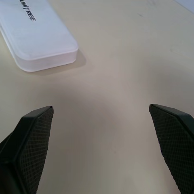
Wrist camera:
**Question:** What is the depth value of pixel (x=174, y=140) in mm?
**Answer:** 74 mm

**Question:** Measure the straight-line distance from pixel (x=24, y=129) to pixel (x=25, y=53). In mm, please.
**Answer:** 128 mm

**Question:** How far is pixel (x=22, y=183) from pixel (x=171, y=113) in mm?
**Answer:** 71 mm

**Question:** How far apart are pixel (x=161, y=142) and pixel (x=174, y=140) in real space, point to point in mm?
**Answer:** 14 mm

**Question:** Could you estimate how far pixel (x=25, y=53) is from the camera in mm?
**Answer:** 167 mm

